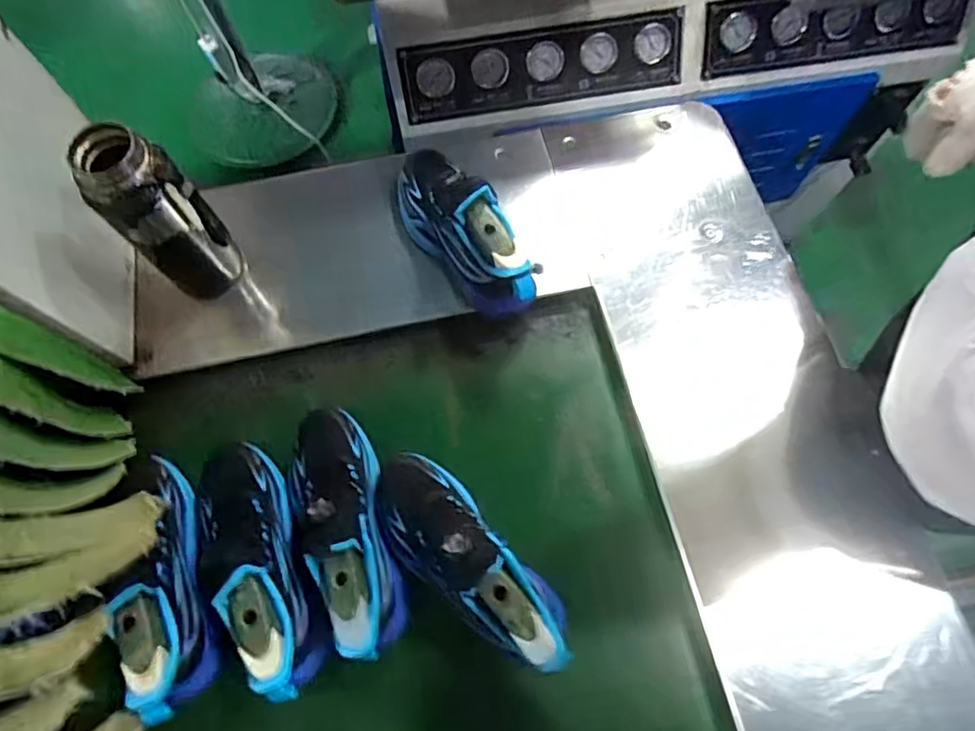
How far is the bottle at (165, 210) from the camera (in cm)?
63.5
